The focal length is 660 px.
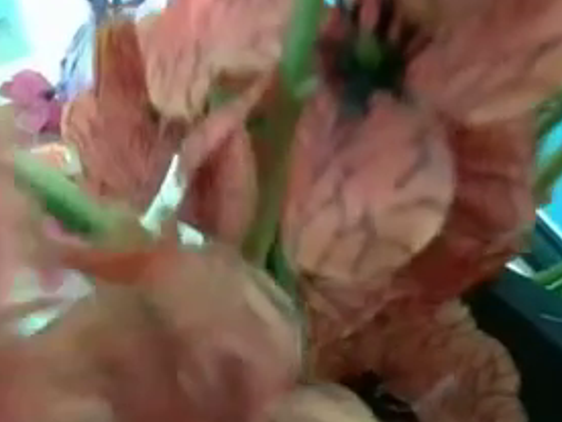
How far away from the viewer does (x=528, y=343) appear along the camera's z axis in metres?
0.084

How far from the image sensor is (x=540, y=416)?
0.083 m

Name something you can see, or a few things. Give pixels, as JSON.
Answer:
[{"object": "orange blossoms", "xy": [365, 102]}]

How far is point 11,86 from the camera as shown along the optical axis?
15.05 inches

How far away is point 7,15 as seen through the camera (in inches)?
18.26
